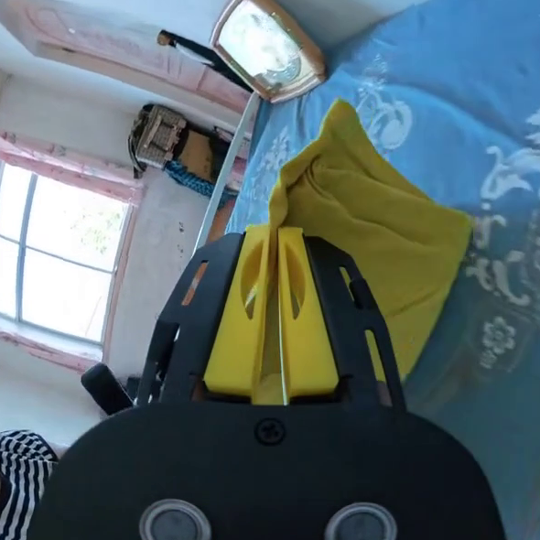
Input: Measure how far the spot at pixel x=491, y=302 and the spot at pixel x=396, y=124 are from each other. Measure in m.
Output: 0.418m.
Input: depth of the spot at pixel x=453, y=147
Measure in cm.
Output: 35.1cm.
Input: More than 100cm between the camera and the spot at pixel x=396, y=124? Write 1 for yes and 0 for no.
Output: 0
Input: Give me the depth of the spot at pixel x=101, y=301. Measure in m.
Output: 3.850m.
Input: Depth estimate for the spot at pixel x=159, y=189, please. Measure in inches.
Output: 135.9in.
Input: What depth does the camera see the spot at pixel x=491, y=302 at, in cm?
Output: 27.7cm.
